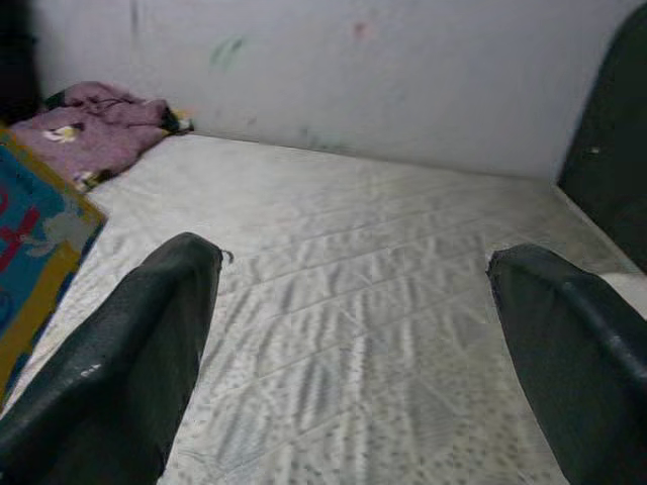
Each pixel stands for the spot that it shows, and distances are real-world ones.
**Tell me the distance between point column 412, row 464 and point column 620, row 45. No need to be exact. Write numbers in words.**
One hundred nineteen centimetres.

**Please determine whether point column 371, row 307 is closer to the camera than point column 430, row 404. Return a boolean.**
False

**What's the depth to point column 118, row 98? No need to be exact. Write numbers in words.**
One hundred forty-one centimetres.

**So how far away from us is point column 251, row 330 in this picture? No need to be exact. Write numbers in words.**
Sixty-two centimetres.

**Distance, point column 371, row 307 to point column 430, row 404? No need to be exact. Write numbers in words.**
Twenty centimetres.

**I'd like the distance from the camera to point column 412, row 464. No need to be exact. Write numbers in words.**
Forty-six centimetres.

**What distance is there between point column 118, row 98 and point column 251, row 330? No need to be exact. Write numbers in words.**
One hundred sixteen centimetres.

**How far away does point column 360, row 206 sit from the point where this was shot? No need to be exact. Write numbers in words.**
One hundred four centimetres.

